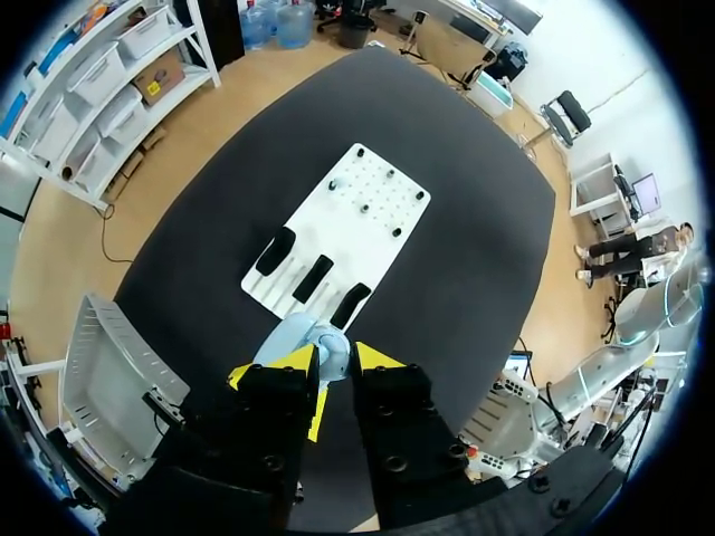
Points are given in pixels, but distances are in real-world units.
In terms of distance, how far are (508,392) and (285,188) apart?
74.0cm

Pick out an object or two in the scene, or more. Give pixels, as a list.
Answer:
- grey box [106, 381]

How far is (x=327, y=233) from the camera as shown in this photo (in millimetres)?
338

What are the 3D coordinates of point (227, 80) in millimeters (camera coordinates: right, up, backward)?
(-814, 1267, -1150)

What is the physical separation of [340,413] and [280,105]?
0.546 metres

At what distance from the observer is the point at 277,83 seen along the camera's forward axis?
3.913ft

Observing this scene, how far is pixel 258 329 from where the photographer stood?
1.023ft

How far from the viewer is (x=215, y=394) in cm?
28.5

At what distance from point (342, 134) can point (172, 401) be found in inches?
19.41

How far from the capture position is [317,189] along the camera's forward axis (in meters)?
0.346

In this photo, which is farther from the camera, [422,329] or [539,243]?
[539,243]

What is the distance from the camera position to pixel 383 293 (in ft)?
1.130

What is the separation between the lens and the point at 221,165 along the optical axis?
33.7 centimetres

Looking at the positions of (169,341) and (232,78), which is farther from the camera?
(232,78)

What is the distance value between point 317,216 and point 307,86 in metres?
0.295

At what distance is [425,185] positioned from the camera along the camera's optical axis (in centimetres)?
38.2

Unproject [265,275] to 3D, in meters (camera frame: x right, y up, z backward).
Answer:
(-0.101, -0.019, -0.296)

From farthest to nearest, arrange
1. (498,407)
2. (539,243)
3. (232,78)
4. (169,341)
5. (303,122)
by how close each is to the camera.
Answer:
(232,78) > (498,407) > (539,243) > (303,122) > (169,341)
